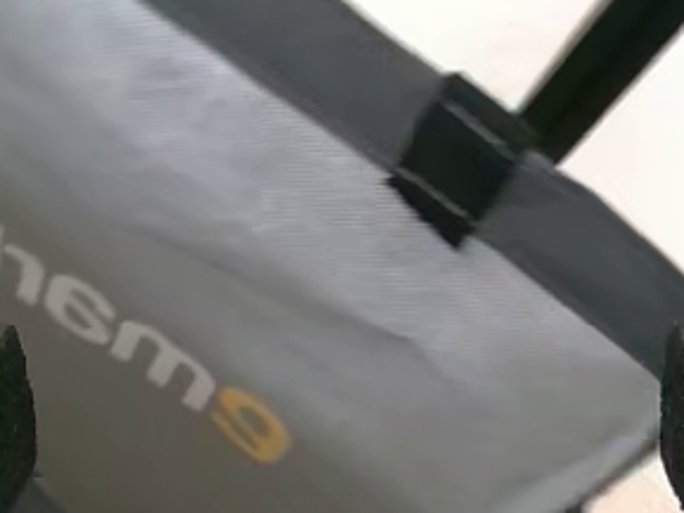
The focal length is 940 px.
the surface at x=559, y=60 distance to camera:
0.52 m
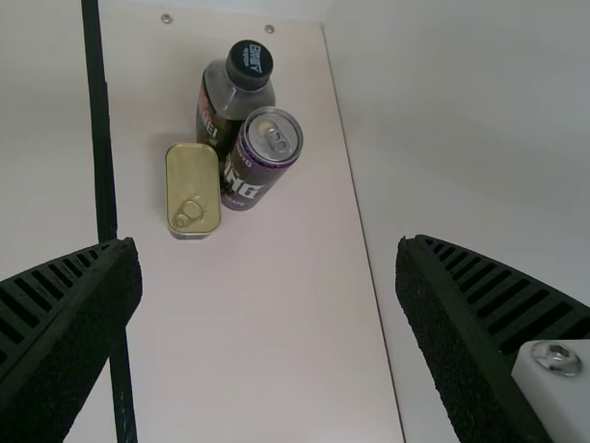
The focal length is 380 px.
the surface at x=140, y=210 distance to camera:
0.42 m
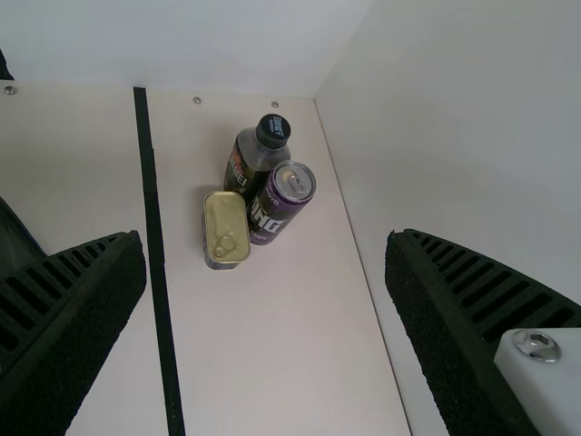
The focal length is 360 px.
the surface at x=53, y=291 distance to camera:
0.08 m
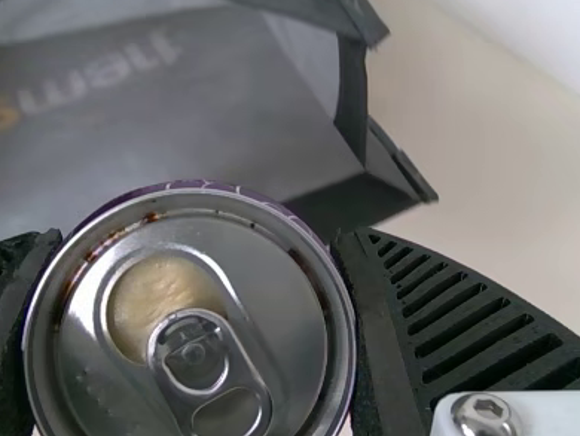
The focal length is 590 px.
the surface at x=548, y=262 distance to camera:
0.41 m
